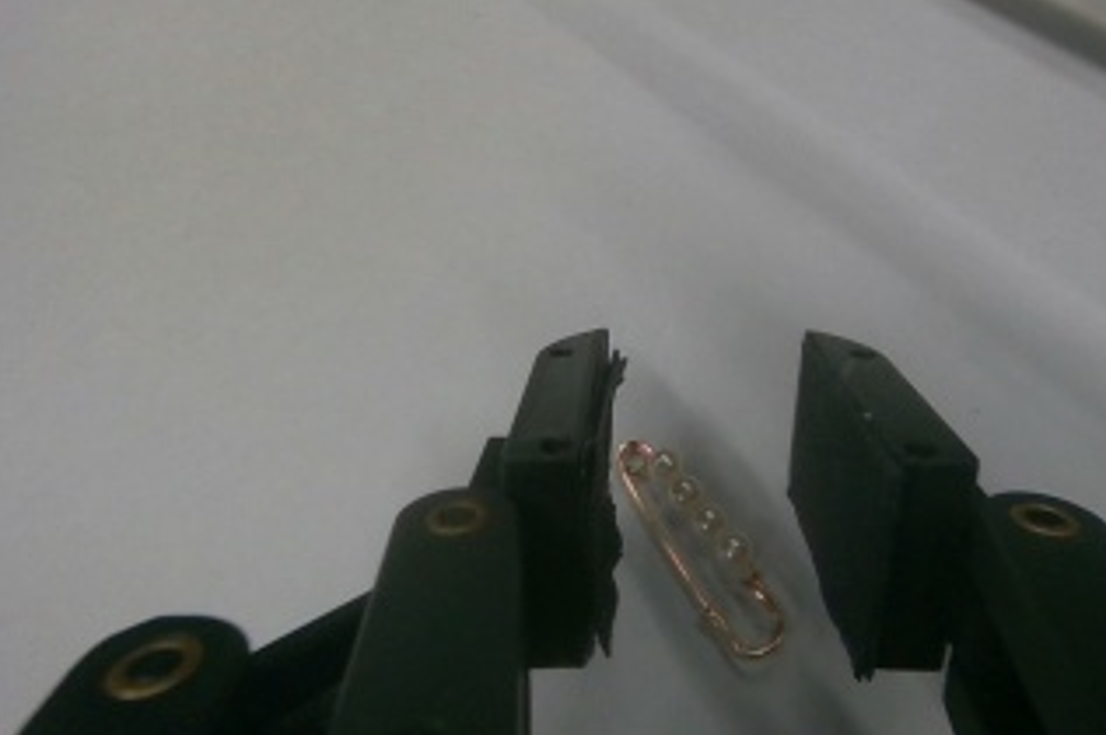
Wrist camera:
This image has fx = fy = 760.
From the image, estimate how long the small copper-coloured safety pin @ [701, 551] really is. 1.5 inches
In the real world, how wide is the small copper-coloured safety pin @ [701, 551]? 0.4 inches
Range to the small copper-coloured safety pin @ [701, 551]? 4.6 inches
